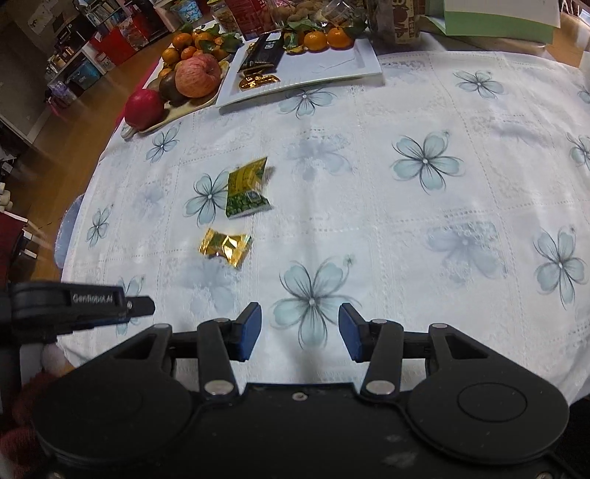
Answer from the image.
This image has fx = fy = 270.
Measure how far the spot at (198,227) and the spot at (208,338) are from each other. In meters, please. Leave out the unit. 0.248
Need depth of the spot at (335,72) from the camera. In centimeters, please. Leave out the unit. 32.1
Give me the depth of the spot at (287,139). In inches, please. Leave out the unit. 12.5
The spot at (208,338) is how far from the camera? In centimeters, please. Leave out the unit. 8.0
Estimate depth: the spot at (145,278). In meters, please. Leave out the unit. 0.302
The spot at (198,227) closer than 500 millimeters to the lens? yes
